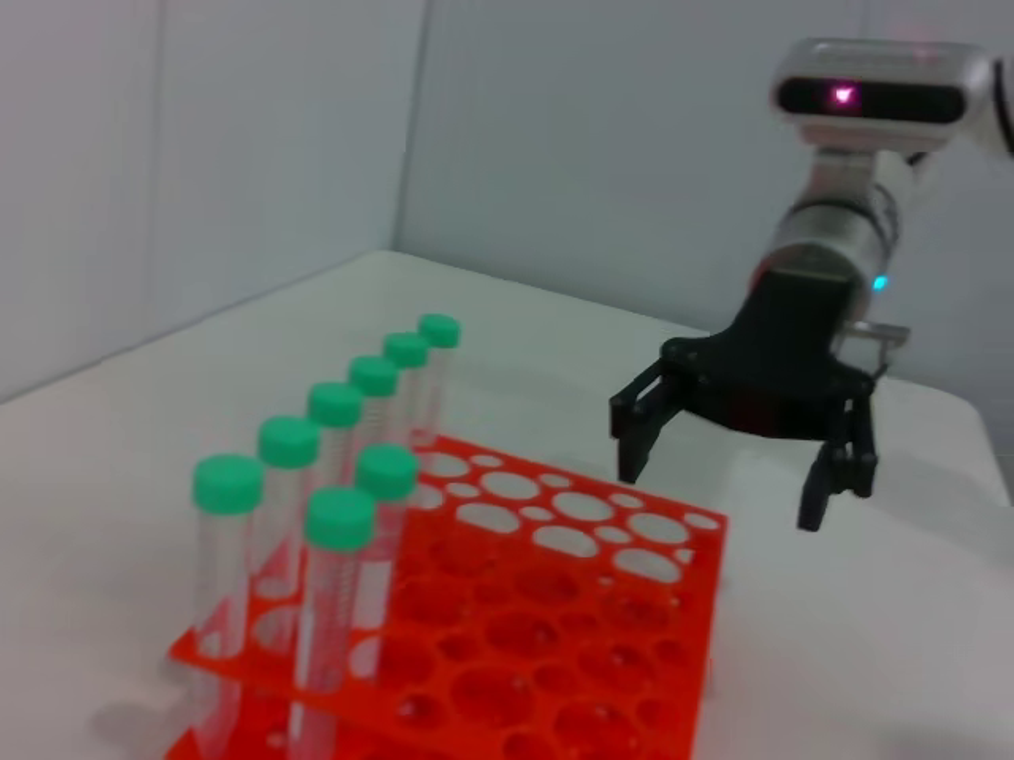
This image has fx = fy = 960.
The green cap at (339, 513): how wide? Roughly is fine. around 2 cm
